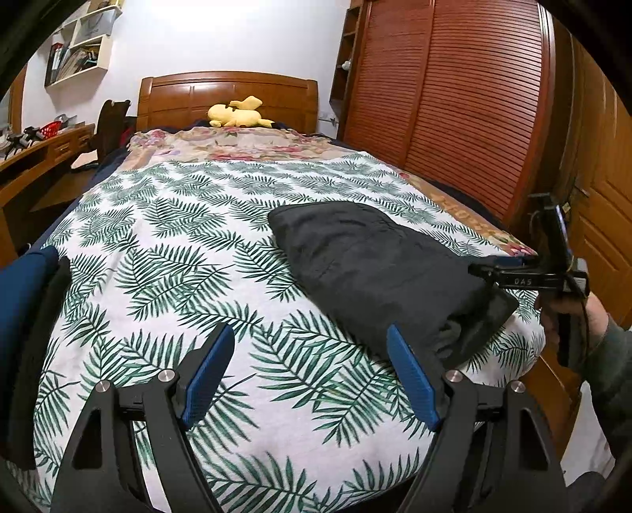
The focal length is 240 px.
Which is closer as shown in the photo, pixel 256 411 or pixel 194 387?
pixel 194 387

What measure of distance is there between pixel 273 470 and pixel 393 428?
11.6 cm

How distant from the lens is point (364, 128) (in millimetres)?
1373

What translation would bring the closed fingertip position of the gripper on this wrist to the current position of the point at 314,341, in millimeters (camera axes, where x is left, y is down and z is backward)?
(-4, 49, -132)

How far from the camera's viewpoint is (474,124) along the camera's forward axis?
71.2 centimetres

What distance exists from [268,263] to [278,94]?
1737 millimetres

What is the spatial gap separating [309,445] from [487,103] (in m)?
1.174

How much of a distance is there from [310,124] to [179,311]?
191.1 centimetres

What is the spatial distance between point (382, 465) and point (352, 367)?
0.361 ft

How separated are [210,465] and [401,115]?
146.9cm

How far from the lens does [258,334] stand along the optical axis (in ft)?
0.859

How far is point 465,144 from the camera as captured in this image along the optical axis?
786mm

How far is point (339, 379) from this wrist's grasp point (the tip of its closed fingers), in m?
0.125

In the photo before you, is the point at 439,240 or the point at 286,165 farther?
the point at 286,165

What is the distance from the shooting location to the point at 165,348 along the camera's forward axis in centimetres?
22.1

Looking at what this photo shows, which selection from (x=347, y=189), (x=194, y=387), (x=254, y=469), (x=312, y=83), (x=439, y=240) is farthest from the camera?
(x=312, y=83)

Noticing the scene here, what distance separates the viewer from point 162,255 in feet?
1.160

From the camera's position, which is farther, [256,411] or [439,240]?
[439,240]

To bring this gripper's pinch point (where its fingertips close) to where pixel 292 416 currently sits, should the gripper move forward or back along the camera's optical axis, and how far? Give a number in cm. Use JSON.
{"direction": "forward", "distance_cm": 5.5}

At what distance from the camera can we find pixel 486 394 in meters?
0.064

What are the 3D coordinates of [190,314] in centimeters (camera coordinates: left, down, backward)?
(14.8, 5.9, -27.2)

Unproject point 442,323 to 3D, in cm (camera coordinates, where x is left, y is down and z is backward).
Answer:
(-12.4, 5.4, -20.2)

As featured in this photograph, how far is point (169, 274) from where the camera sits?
32.2cm

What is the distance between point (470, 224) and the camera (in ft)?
2.123

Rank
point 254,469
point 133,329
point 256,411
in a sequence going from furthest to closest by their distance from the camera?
point 133,329 → point 256,411 → point 254,469

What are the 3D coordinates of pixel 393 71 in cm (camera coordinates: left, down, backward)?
(-48.2, -113.3, -101.1)

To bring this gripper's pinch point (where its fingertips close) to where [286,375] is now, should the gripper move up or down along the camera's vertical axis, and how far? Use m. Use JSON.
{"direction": "down", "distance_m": 0.072}
